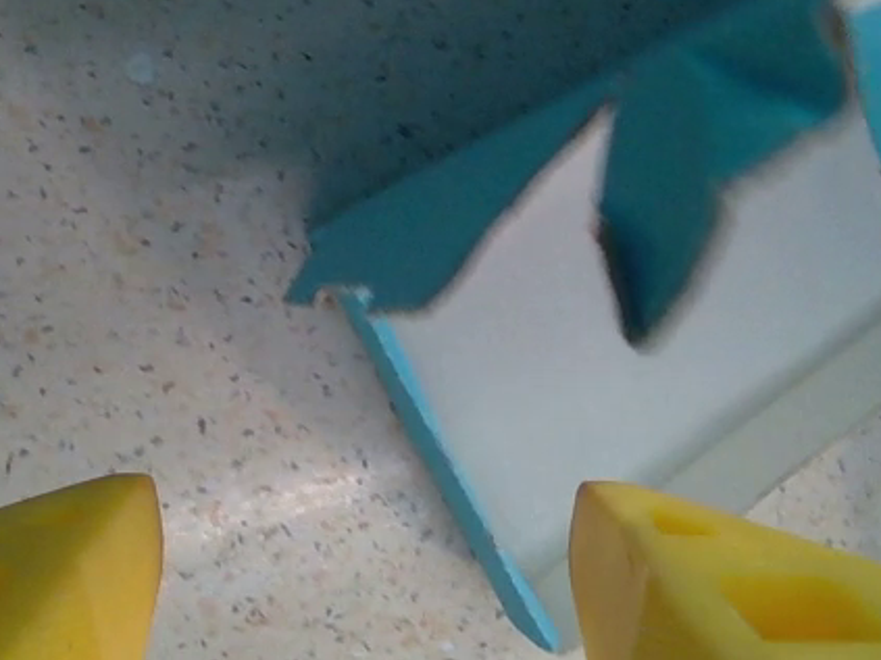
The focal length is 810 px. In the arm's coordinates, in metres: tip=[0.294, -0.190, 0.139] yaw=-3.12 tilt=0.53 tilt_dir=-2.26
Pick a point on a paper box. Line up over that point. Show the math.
Paper box: pixel (823, 180)
Going straight down, the gripper lands at: (194, 322)
Error right in the picture ≈ 0.214 m
Error up in the picture ≈ 0.036 m
Picture right, in the arm's axes = (cos(yaw), sin(yaw)) = (cos(-3.12), sin(-3.12)) = (-1.000, -0.022)
Picture up, in the arm's axes = (-sin(yaw), cos(yaw)) = (0.022, -1.000)
Move = error right · picture right + error up · picture up = 0.214 · (-1.000, -0.022) + 0.036 · (0.022, -1.000) = (-0.213, -0.041) m
New position = tip + move = (0.294, -0.190) + (-0.213, -0.041) = (0.081, -0.231) m
Length of the move = √((-0.213)² + (-0.041)²) = 0.217 m
Lined up before moving (within 0.02 m)? 0.217 ≥ 0.02, so no
